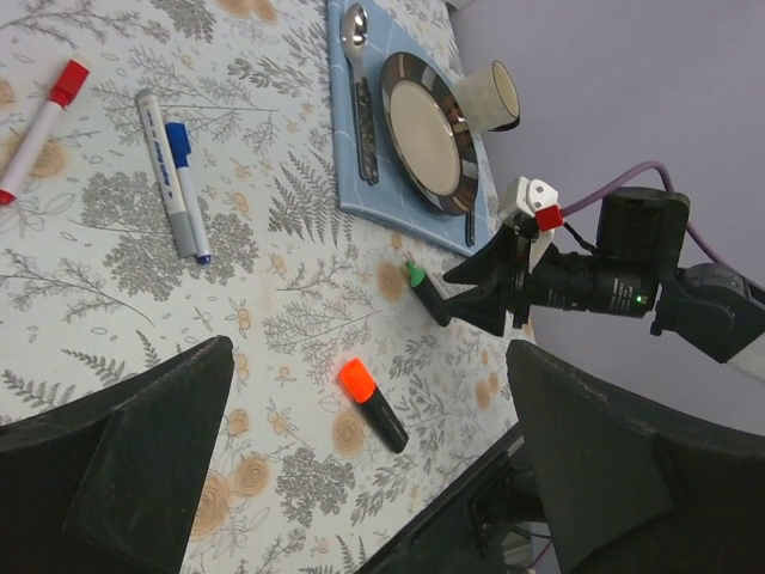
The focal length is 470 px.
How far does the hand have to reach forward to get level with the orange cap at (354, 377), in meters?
0.128 meters
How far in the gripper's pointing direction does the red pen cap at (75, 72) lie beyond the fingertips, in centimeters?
20.7 centimeters
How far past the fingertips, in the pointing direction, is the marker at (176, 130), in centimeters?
22.1 centimeters
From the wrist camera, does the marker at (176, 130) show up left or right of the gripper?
Left
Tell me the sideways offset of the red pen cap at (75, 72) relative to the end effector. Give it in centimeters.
Left by 18.6 centimeters
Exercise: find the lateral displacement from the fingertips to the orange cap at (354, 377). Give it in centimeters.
Left by 1.6 centimeters
